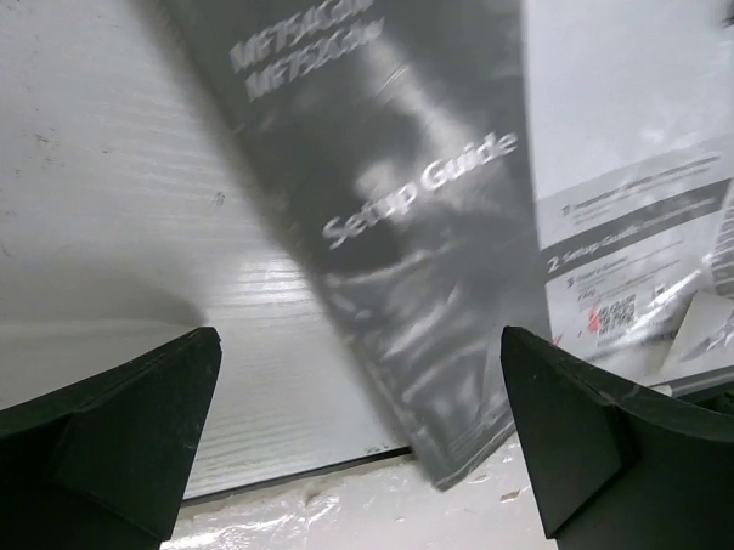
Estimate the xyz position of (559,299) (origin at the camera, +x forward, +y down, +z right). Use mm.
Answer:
(246, 13, 101)

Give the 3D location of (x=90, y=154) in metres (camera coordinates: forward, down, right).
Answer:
(0.122, -0.031, -0.070)

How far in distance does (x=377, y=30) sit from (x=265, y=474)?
0.169 meters

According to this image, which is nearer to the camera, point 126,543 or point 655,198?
point 126,543

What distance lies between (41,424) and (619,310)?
0.292 m

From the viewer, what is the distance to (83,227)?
0.418 ft

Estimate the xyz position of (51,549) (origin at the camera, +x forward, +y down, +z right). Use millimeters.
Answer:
(76, 44, -51)

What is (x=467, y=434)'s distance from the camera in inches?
9.75

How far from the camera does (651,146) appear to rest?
0.238 meters

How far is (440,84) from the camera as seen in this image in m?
0.160

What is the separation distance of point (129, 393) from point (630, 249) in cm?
26.0

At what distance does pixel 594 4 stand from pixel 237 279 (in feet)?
0.563

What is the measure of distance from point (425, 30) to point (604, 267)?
17.0 cm

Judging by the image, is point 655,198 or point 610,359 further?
point 610,359

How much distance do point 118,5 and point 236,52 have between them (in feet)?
0.091

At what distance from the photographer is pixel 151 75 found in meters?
0.122

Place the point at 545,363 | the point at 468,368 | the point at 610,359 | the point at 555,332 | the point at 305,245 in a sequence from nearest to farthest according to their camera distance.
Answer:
the point at 545,363
the point at 305,245
the point at 468,368
the point at 555,332
the point at 610,359

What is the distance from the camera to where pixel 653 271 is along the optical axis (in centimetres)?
28.6

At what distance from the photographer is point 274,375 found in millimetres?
177

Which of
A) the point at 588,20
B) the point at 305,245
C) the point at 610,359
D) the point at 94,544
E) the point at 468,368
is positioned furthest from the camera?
the point at 610,359

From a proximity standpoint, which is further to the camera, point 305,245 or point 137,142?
point 305,245

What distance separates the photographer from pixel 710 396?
418 mm

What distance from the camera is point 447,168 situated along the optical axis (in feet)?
0.574
